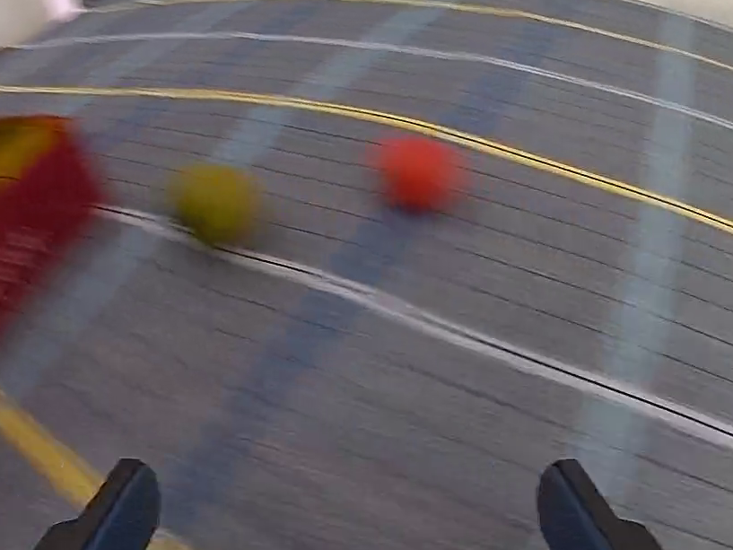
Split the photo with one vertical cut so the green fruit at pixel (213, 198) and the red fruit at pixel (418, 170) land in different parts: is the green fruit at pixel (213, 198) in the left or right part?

left

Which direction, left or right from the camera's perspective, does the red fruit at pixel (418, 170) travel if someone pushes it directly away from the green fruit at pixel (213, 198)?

right

